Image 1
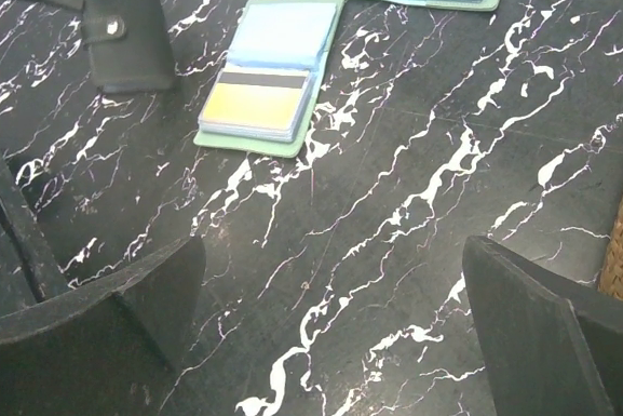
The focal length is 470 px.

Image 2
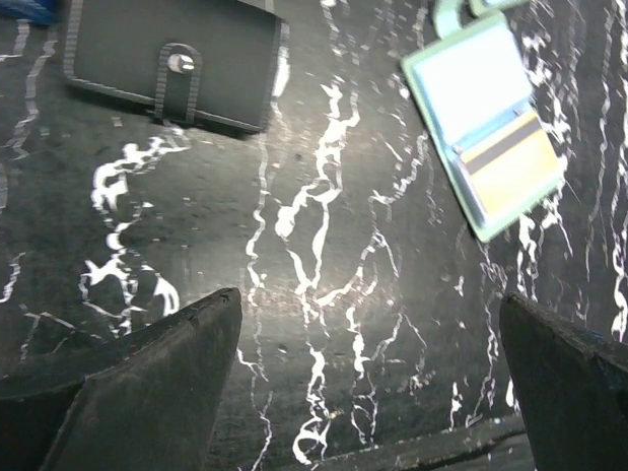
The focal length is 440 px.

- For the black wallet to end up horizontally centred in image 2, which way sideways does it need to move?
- right
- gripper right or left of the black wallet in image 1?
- right
